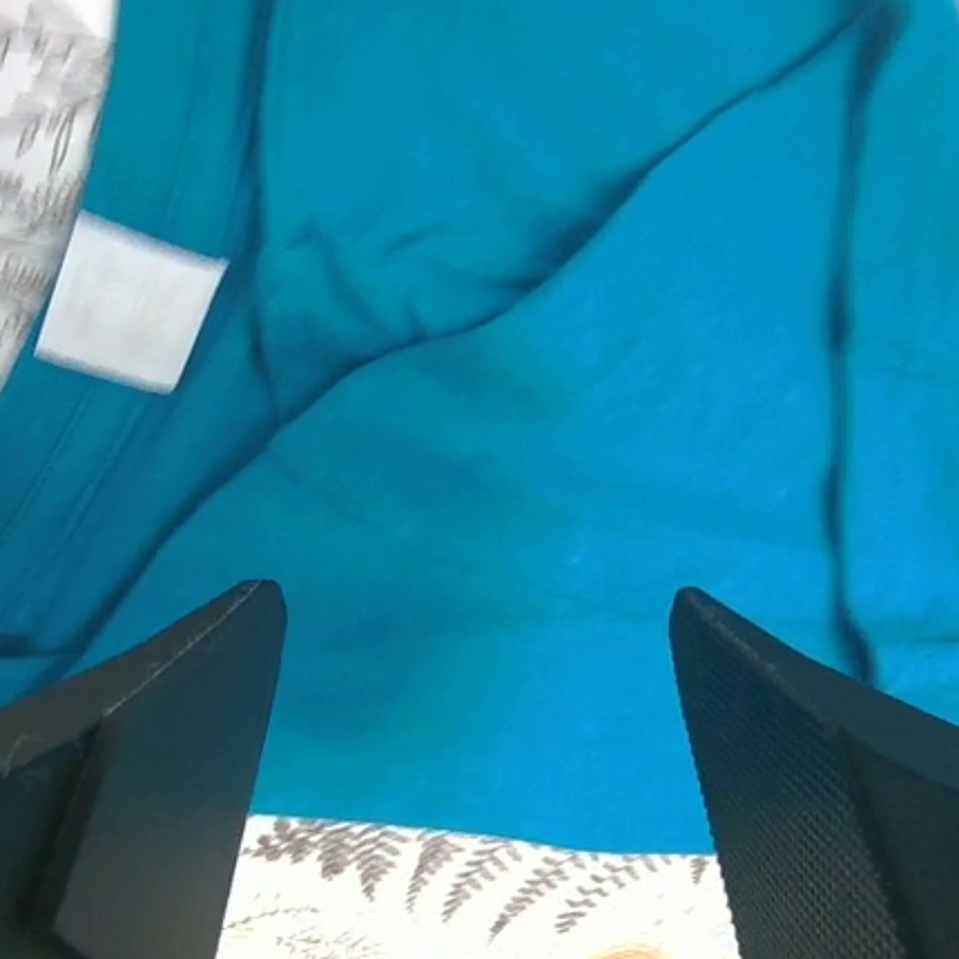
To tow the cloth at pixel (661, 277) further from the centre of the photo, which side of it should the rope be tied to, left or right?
right
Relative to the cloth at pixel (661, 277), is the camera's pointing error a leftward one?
yes
